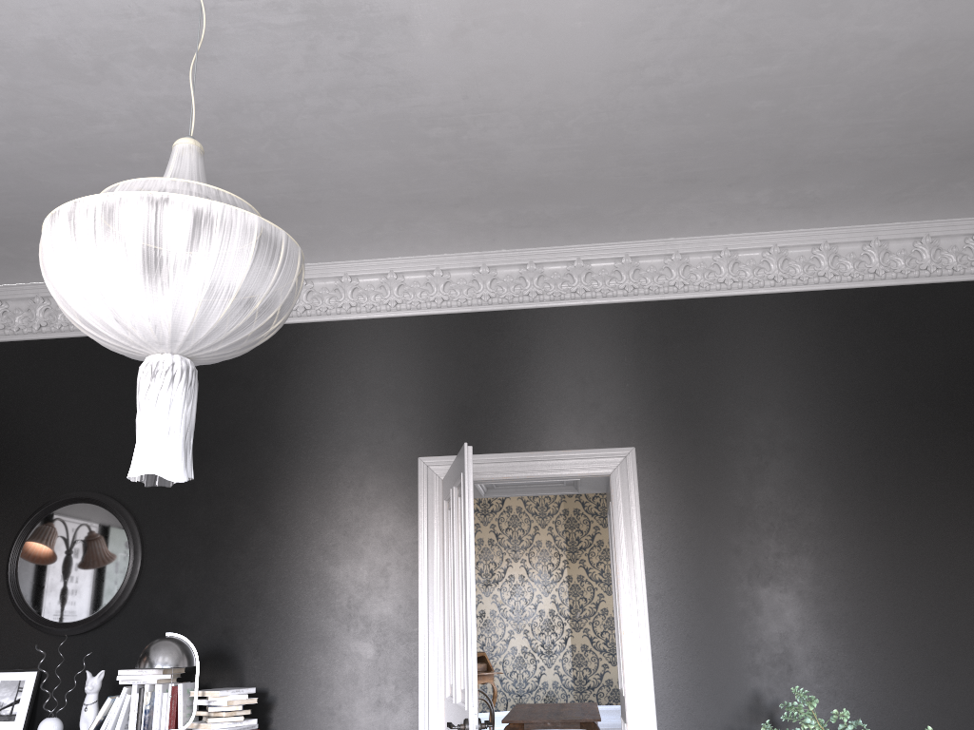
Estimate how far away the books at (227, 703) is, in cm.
493.1
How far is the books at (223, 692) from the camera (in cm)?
492.8
